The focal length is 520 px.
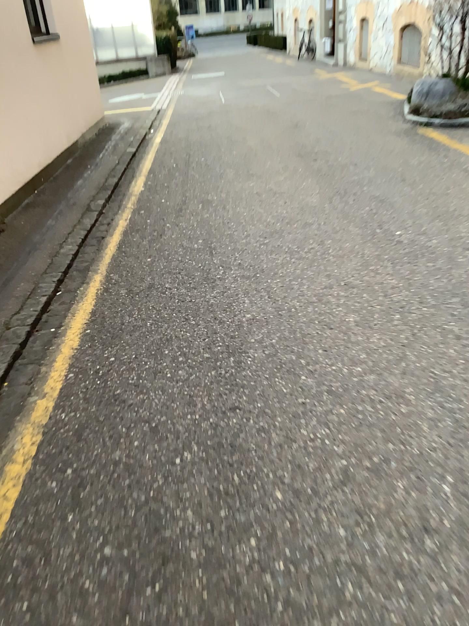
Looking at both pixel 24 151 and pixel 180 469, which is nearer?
pixel 180 469

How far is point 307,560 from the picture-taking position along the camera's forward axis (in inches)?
55.3

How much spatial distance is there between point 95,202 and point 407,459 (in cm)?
381

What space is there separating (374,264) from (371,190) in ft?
4.81

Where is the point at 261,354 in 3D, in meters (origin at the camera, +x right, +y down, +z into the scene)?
(0.12, 0.21, 2.31)

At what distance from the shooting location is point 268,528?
1.50 meters

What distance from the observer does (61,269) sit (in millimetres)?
3416

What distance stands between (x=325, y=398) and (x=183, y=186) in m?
3.39

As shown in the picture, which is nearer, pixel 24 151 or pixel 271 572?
pixel 271 572

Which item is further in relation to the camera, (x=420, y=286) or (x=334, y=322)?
(x=420, y=286)

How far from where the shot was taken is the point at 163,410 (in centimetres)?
203

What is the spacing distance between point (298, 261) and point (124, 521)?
6.47 feet

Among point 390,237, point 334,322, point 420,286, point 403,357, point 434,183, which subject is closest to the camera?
point 403,357

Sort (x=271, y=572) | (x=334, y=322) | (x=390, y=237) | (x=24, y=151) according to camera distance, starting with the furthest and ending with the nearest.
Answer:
(x=24, y=151), (x=390, y=237), (x=334, y=322), (x=271, y=572)

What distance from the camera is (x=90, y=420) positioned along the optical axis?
6.64 feet

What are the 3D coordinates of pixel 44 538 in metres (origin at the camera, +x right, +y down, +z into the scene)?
(-0.57, 0.69, 1.56)

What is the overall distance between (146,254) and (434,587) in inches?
107

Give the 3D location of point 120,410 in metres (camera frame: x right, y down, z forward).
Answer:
(-0.45, 0.41, 2.06)

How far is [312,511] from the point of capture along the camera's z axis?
5.05ft

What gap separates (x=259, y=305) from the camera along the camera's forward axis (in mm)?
2719

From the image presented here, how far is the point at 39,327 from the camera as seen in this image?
2730mm

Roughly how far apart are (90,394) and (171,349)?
1.40 ft

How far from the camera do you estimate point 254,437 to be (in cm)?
184
